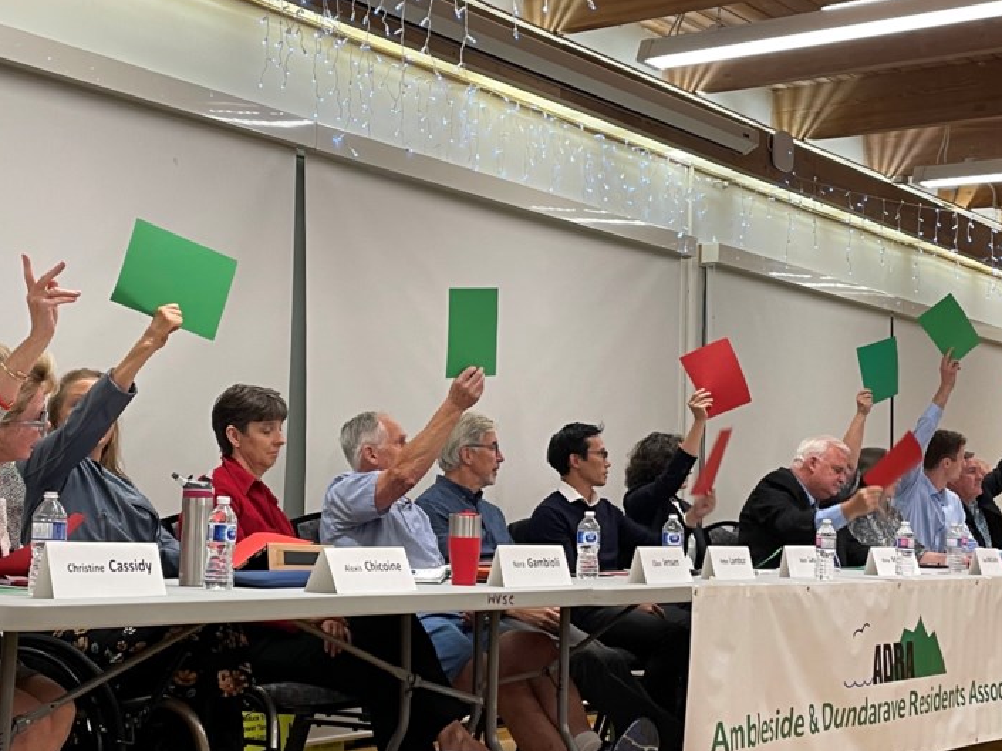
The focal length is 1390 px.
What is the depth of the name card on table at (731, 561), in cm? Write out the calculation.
Edges: (701, 571), (754, 571)
Physical span ≈ 13.9 cm
Span in the image = 754 − 701 = 53 px
Depth = focal length × physical span / span in the image = 1390 × 13.9 / 53 = 364.5 cm
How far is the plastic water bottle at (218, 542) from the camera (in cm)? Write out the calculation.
Edges: (224, 495), (218, 589)
Physical span ≈ 16.7 cm
Span in the image = √((224 − 218)² + (589 − 495)²) = 94 px
Depth = focal length × physical span / span in the image = 1390 × 16.7 / 94 = 246.9 cm
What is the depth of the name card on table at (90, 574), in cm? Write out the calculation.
Edges: (33, 570), (162, 570)
Physical span ≈ 19.9 cm
Span in the image = 162 − 33 = 129 px
Depth = focal length × physical span / span in the image = 1390 × 19.9 / 129 = 214.4 cm
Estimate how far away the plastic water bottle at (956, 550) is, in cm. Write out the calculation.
Edges: (955, 523), (958, 572)
Physical span ≈ 16.8 cm
Span in the image = √((958 − 955)² + (572 − 523)²) = 49 px
Depth = focal length × physical span / span in the image = 1390 × 16.8 / 49 = 476.6 cm
